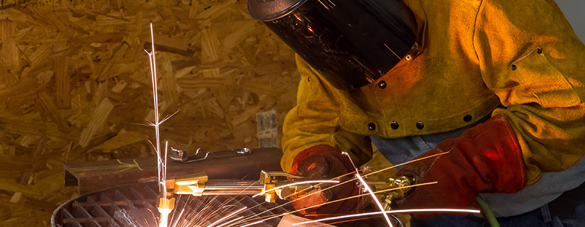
Q1. how far away is the cutting torch from the camera in this shot
A1. About 130 centimeters

Q2. The red welding glove at pixel (x=466, y=168) is how far from the camera?
A2. About 132 centimeters

Q3. How far off is the cutting torch at pixel (x=267, y=187) from the red welding glove at pixel (x=466, y=168)?
A3. About 33 centimeters

